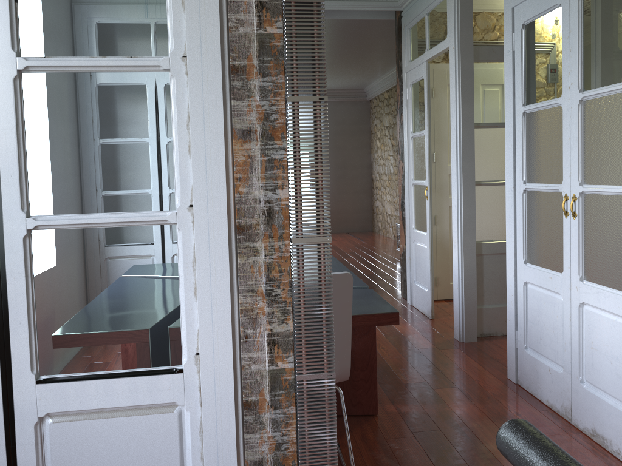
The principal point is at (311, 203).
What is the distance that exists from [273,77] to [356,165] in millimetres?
9988

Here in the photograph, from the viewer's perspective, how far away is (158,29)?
4.92ft

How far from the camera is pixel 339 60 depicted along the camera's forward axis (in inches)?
327

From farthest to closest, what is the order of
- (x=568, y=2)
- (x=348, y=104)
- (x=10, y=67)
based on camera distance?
(x=348, y=104), (x=568, y=2), (x=10, y=67)

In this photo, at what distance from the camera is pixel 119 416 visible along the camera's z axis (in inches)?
60.5

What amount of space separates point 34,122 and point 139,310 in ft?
1.95

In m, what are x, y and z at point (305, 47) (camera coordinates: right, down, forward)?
(-0.01, -0.43, 1.50)

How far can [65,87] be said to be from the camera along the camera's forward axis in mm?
1475

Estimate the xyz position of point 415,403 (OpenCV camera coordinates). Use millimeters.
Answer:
(574, 1101, 2944)

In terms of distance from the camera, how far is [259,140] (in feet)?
4.97

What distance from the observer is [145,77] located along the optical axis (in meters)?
1.50

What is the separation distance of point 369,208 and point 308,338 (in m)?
10.1

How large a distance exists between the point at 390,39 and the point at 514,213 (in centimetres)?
449

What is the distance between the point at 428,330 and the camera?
4.27 metres

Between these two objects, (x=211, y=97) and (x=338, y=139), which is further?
(x=338, y=139)

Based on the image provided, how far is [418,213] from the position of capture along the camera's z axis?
4.84 meters

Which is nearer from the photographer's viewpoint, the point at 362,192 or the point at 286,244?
the point at 286,244

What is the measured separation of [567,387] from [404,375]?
975 mm

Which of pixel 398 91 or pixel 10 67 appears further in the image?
pixel 398 91

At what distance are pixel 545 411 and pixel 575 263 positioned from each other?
0.83 meters

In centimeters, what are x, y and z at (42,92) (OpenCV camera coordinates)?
(-73, -30, 147)

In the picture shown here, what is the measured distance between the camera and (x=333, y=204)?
37.4 ft

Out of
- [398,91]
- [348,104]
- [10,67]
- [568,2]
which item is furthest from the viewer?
[348,104]
